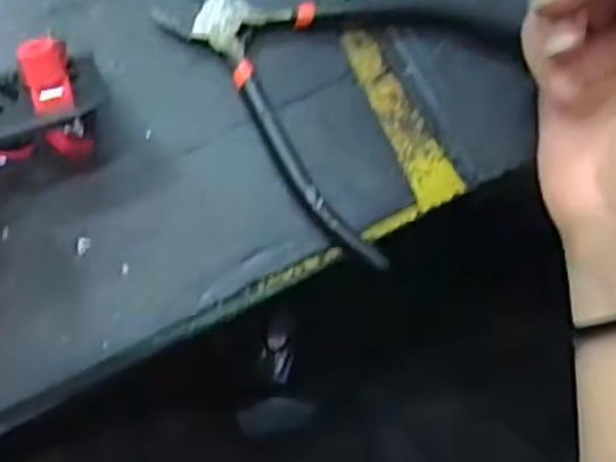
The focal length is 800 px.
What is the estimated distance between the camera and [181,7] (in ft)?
1.148

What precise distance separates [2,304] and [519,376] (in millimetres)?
310

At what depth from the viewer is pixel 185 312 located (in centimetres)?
33.6

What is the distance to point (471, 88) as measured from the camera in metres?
0.367

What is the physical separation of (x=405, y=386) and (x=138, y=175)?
276 mm

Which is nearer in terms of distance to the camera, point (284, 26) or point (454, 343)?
point (284, 26)

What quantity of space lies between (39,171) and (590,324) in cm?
24.0

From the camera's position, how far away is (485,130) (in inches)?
14.31

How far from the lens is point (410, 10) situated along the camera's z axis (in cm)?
37.1

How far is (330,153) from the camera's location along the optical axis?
35.2 cm

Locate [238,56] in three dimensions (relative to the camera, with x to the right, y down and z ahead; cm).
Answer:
(-3.0, -7.5, 34.7)

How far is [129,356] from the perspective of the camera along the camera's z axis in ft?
1.082

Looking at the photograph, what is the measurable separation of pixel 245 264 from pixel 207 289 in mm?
19

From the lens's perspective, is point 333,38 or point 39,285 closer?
point 39,285

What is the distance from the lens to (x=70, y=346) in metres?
0.323

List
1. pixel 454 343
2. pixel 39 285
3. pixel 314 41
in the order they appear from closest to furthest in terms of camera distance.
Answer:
pixel 39 285
pixel 314 41
pixel 454 343

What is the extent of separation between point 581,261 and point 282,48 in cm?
15.2

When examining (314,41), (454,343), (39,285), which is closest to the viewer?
(39,285)

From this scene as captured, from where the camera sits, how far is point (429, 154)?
0.362m

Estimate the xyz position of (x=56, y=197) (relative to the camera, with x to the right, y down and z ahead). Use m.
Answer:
(-0.108, -0.015, 0.336)

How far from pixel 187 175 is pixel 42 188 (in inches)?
2.51

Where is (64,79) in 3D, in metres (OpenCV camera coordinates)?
(-0.092, -0.058, 0.297)
